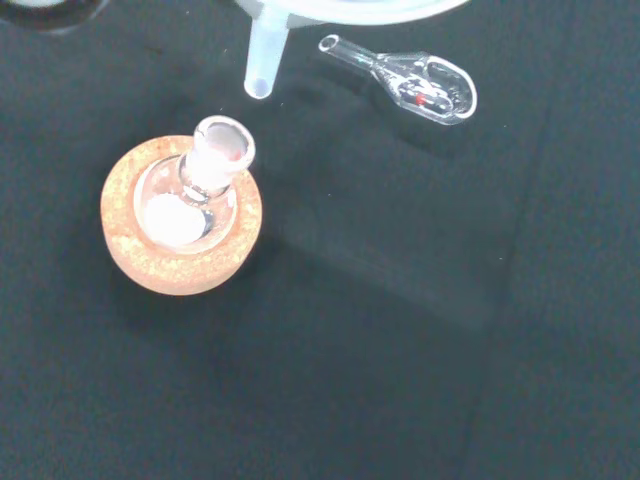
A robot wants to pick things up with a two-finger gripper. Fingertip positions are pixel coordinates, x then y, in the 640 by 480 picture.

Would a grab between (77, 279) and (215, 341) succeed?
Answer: No

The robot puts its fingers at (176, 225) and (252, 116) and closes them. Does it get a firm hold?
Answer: Yes

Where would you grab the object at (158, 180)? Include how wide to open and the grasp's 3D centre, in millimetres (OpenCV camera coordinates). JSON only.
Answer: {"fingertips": [[137, 130], [285, 199]], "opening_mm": 75, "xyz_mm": [-51, -35, 286]}

